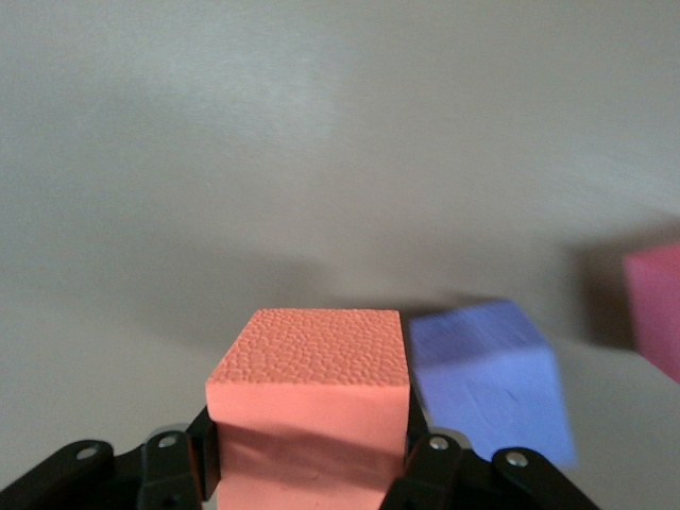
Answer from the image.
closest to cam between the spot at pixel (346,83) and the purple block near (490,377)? the purple block near (490,377)
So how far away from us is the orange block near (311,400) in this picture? about 117 millimeters
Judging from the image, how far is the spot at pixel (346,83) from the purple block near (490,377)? about 163 millimeters
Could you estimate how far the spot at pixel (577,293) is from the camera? about 229 millimeters
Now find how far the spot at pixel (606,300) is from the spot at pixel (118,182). about 290 millimeters
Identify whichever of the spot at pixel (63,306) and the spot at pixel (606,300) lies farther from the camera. the spot at pixel (63,306)
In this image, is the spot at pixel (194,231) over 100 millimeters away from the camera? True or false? true
